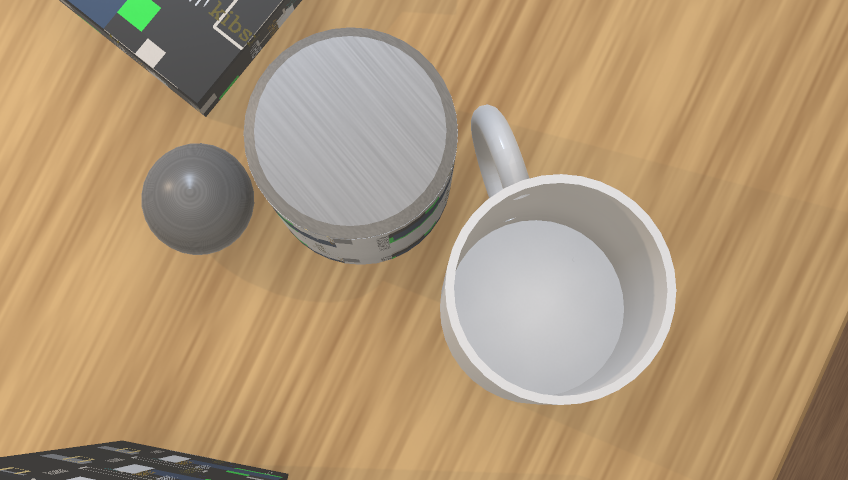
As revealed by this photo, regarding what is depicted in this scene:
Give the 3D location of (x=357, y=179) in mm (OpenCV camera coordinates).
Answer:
(-23, -21, 534)

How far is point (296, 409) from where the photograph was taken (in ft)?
2.084

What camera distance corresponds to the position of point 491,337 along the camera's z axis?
0.635 metres

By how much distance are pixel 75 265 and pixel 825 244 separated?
0.308 metres

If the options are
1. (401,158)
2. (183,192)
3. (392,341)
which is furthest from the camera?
(392,341)

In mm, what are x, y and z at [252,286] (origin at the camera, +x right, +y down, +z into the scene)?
(-70, 19, 640)

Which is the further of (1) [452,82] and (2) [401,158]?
(1) [452,82]

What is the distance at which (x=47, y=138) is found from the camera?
2.120 ft

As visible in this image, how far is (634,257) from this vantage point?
1.903 feet

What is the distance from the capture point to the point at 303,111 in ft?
1.759

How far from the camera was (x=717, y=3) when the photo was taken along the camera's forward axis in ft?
2.143

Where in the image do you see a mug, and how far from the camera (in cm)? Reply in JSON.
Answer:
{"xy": [553, 281], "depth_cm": 63.7}

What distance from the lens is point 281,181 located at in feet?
1.751

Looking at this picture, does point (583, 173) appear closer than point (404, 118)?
No

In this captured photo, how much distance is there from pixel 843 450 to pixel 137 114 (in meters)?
0.795

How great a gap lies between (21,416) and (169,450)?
63 mm

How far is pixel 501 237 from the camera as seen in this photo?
0.639 meters

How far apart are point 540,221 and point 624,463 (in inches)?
4.09
